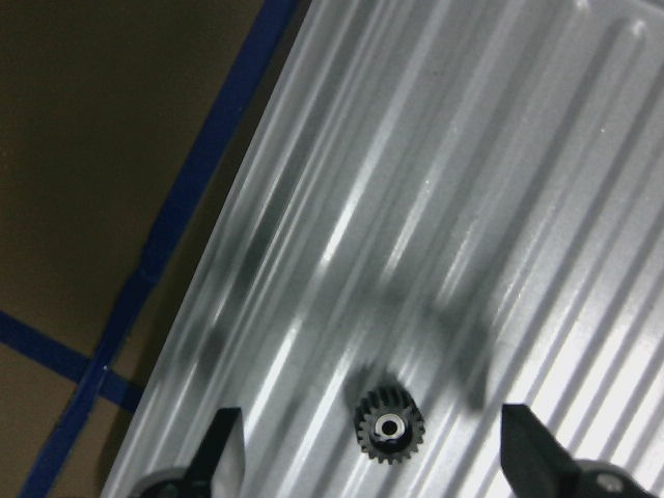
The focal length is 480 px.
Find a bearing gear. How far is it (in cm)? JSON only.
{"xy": [388, 417], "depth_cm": 14.9}
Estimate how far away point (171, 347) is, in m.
0.158
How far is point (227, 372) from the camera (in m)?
0.159
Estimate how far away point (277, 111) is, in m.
0.152
